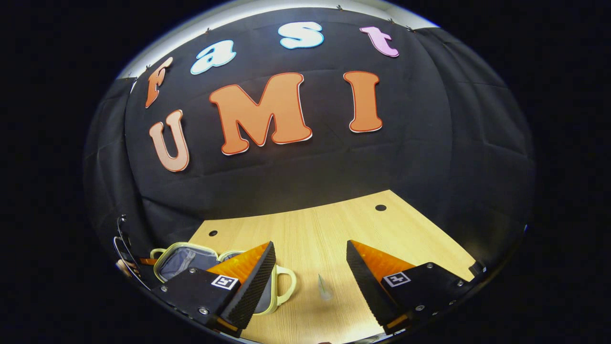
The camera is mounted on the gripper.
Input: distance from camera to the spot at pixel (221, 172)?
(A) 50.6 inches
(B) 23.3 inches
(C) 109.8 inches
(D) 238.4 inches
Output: B
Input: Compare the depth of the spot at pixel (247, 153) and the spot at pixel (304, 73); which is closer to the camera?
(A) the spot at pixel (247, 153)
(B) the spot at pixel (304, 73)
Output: B
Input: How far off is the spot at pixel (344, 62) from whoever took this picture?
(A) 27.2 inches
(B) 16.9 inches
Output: B
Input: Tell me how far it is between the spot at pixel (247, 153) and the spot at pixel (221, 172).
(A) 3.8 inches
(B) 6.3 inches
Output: B
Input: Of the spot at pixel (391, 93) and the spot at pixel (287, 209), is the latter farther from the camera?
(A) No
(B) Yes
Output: B
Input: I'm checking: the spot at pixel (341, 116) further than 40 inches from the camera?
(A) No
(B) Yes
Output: A
